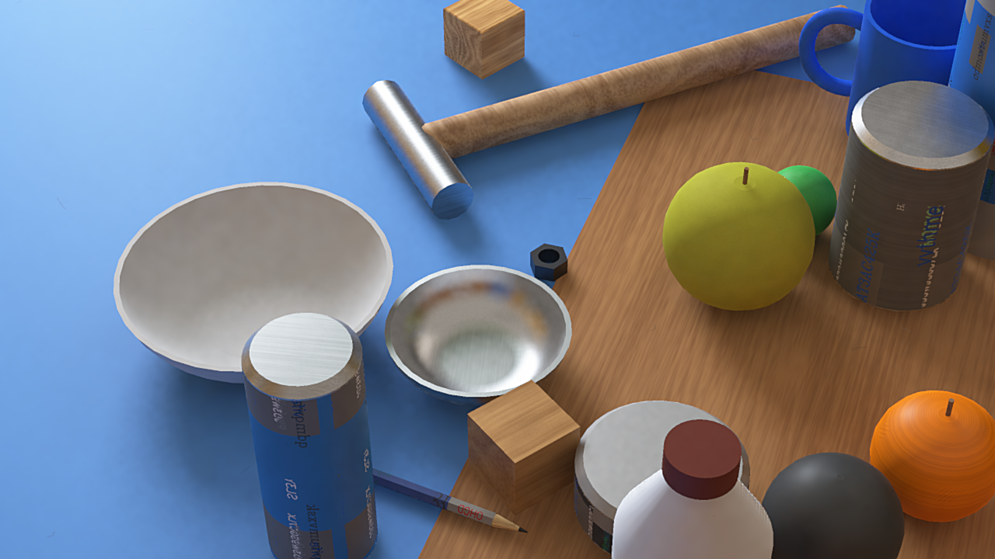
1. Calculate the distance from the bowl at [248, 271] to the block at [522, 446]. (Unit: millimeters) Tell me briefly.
Around 228 mm.
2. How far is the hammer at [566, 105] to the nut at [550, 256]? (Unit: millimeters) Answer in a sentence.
It's about 123 mm.
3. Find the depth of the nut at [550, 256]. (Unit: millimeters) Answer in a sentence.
I'd estimate 990 mm.
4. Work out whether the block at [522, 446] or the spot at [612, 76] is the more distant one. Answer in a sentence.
I think the spot at [612, 76].
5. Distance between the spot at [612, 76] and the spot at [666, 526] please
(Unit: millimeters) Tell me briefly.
Best guess: 462 mm.
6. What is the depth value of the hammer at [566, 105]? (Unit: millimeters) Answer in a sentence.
The hammer at [566, 105] sits about 1067 mm away.
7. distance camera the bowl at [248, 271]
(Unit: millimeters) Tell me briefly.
Depth: 982 mm.
